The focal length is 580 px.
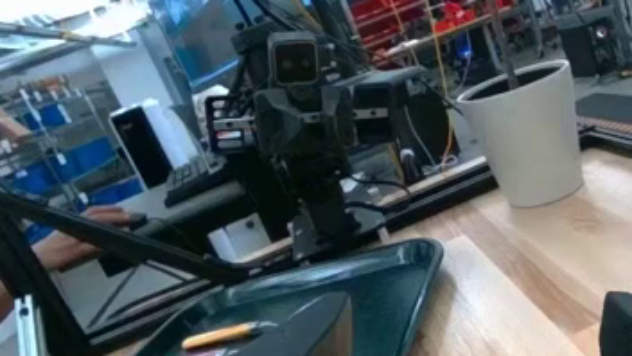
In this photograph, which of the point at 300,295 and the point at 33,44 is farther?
the point at 33,44

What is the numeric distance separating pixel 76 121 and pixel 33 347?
16.681 ft

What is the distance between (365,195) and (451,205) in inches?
7.21

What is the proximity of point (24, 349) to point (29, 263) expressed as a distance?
112 mm

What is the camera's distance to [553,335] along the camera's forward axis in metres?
0.40

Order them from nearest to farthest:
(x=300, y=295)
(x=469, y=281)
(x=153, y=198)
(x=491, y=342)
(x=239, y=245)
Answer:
(x=491, y=342)
(x=469, y=281)
(x=300, y=295)
(x=239, y=245)
(x=153, y=198)

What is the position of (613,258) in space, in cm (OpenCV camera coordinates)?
(25.9, 6.9, 46.1)

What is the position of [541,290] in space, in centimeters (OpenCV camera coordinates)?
(19.2, 9.6, 46.1)

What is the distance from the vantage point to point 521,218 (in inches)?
24.66

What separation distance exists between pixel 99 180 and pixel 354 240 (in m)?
5.06

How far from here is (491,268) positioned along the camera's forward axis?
0.54 m

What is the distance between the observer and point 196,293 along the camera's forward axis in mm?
884

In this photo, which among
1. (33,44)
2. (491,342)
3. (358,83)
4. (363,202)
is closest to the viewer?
(491,342)

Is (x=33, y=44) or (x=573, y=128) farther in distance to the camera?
(x=33, y=44)

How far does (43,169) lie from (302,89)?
5371 millimetres

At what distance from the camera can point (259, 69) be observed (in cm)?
66.4

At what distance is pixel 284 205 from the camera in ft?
4.30

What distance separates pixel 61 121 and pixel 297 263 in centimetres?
518.1

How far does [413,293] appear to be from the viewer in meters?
0.56

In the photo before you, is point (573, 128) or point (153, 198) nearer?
point (573, 128)

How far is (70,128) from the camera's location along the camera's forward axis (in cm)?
549.3

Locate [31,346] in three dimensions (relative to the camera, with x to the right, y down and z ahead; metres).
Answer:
(-0.344, 0.209, 0.769)

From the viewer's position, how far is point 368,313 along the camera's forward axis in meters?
0.56
